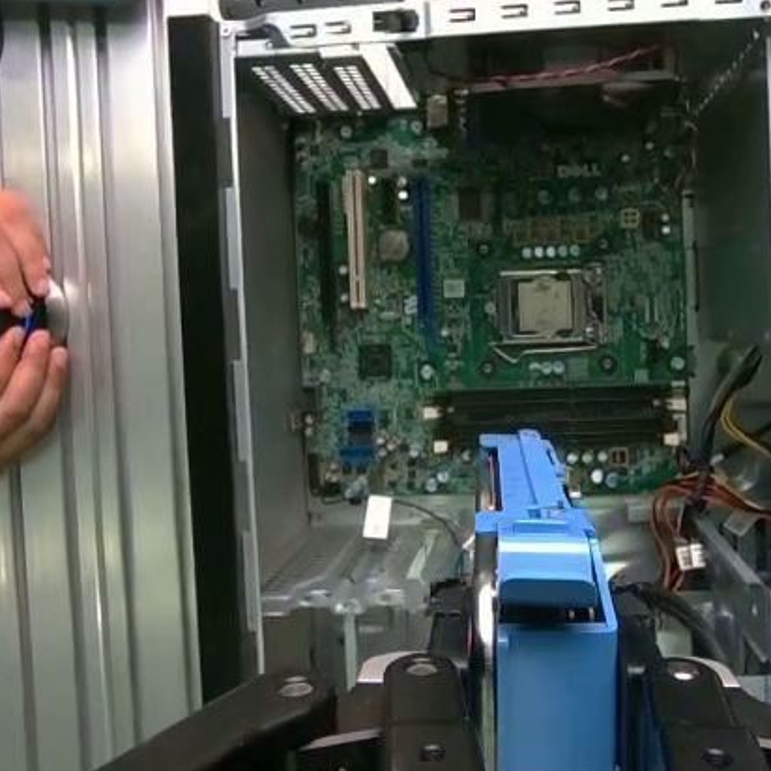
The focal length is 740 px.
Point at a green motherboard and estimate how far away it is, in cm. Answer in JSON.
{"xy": [494, 247], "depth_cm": 47.1}
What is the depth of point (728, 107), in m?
0.381
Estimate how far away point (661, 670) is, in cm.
11.4
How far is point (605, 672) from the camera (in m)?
0.129
